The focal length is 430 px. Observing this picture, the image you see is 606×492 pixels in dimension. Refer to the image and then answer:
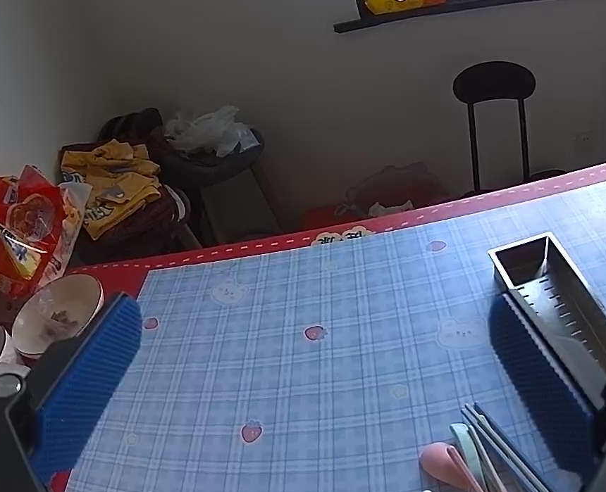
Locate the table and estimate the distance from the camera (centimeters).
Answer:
[317, 288], 64.5 centimeters

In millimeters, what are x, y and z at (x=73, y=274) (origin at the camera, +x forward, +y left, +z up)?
(761, 443, -70)

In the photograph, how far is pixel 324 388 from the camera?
50.5cm

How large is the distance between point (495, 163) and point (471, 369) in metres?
1.14

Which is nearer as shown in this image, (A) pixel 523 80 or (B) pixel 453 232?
(B) pixel 453 232

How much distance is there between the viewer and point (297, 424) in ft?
1.56

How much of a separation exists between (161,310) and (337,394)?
1.120 feet

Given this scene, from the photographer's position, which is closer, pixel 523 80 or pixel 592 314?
pixel 592 314

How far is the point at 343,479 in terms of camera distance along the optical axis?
406 millimetres

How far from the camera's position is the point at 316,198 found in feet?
5.02

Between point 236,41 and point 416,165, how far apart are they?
2.407 ft

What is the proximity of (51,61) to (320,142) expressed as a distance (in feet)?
2.93

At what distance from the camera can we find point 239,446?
465mm

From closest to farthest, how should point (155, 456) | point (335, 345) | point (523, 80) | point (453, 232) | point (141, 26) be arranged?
point (155, 456) → point (335, 345) → point (453, 232) → point (523, 80) → point (141, 26)

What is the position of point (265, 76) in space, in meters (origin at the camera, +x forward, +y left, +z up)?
(1.285, 0.121, 0.529)

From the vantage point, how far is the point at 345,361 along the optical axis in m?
0.53

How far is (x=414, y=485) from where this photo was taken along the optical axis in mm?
379

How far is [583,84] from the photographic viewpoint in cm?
125.0
